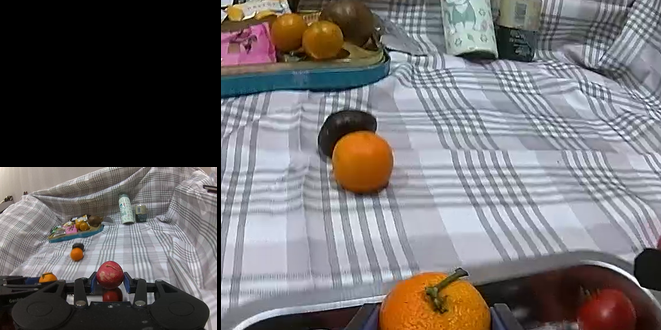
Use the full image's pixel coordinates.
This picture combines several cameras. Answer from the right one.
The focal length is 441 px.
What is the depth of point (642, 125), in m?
0.42
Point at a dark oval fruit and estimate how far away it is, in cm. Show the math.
Location: (344, 125)
Edges: (317, 143), (369, 112)
Apparent size = √((369 − 317)² + (143 − 112)²) = 61 px
True size ≈ 4.2 cm
Depth = focal length × true size / apparent size = 441 × 4.2 / 61 = 30.4 cm
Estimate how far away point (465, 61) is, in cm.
50.4
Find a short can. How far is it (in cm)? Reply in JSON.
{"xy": [517, 26], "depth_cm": 53.1}
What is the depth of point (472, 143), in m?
0.36
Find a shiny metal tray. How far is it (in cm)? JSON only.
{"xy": [558, 267], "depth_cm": 24.3}
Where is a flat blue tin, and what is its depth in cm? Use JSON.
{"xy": [246, 84], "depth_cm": 36.4}
